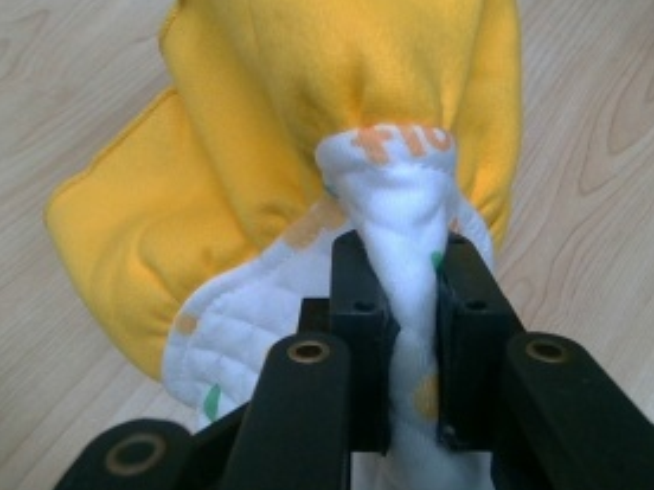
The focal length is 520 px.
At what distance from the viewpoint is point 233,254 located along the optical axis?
150 millimetres

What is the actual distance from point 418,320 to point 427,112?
0.119ft

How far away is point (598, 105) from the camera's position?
0.256 meters

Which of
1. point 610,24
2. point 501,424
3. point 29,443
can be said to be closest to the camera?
point 501,424

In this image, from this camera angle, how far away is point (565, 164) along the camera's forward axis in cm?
24.7

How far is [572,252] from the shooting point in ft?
0.770

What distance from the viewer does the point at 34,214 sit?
240 mm

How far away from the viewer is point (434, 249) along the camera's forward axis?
0.297ft

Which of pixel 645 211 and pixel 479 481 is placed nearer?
pixel 479 481

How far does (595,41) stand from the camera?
0.877 ft

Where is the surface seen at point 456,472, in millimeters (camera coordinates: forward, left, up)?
(85, -22, -38)

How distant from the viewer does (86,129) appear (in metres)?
0.252

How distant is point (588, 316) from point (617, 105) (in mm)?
112

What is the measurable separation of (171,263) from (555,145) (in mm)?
195

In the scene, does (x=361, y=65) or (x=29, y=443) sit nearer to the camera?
(x=361, y=65)

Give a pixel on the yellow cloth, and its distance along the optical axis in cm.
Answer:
(342,88), 8.8 cm

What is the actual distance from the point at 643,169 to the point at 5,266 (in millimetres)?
303

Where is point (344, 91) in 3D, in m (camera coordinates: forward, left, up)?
(0.088, -0.003, 0.027)
